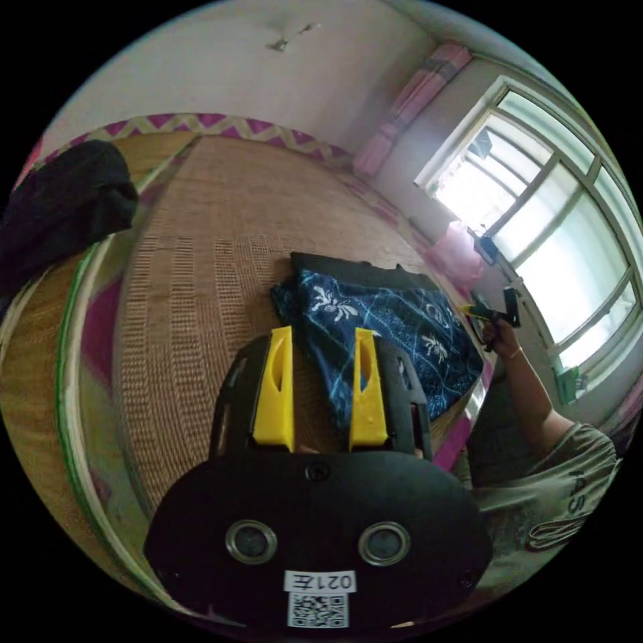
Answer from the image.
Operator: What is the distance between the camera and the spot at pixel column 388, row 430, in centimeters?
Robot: ~6.3cm
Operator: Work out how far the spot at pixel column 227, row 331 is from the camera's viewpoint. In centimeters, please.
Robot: ~26.0cm
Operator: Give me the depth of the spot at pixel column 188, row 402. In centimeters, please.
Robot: ~18.5cm
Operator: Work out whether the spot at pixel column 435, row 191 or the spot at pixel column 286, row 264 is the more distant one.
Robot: The spot at pixel column 435, row 191
